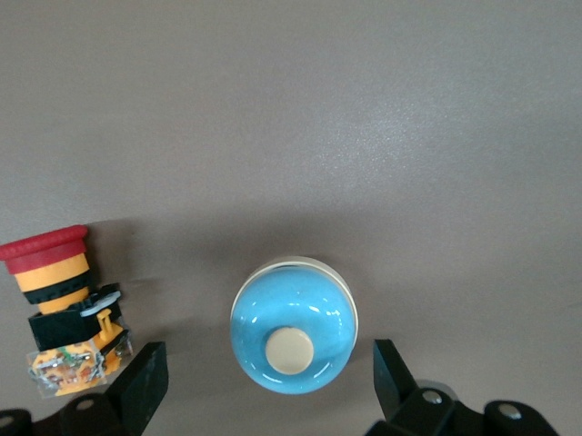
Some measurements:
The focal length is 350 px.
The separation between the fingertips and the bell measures 2.4cm.
